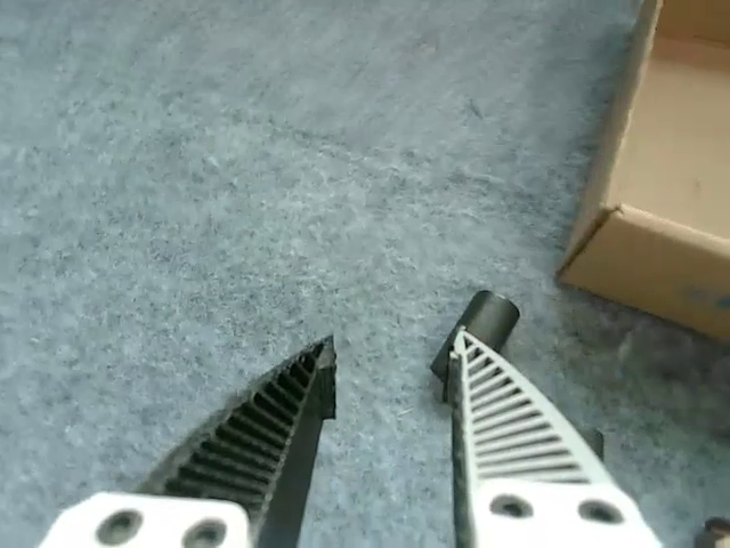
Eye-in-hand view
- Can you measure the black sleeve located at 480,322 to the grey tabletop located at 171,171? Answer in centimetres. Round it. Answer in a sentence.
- The straight-line distance between the black sleeve located at 480,322 and the grey tabletop located at 171,171 is 15 centimetres.
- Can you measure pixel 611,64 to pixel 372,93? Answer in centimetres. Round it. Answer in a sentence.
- The straight-line distance between pixel 611,64 and pixel 372,93 is 11 centimetres.
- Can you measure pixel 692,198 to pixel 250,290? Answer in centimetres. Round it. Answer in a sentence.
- The straight-line distance between pixel 692,198 and pixel 250,290 is 18 centimetres.
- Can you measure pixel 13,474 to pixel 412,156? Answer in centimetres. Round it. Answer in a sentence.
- The straight-line distance between pixel 13,474 and pixel 412,156 is 20 centimetres.
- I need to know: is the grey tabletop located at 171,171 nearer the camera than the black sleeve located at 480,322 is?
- Nope
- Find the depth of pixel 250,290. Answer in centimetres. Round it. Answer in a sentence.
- The depth of pixel 250,290 is 20 centimetres.
